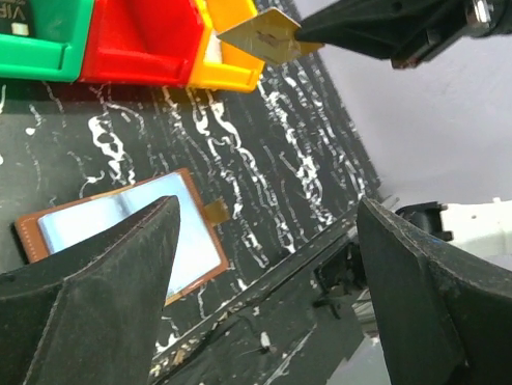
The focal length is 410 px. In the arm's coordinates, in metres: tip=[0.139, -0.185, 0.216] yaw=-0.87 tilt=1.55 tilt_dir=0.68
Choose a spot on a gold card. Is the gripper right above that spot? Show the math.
Gold card: pixel (264, 35)
Where the gripper would land: (22, 316)
Error right in the image ≈ 0.044 m
Error up in the image ≈ 0.192 m
Image right, in the arm's axes = (cos(yaw), sin(yaw)) = (cos(-0.87), sin(-0.87)) = (0.645, -0.764)
Image up, in the arm's axes = (-sin(yaw), cos(yaw)) = (0.764, 0.645)
Move = error right × image right + error up × image up = 0.044 × (0.645, -0.764) + 0.192 × (0.764, 0.645) = (0.175, 0.090) m
Goal = tip + move = (0.139, -0.185) + (0.175, 0.090) = (0.314, -0.095) m
Length of the move = √(0.175² + 0.090²) = 0.197 m
Lined up (within 0.02 m)? 0.197 ≥ 0.02, so no
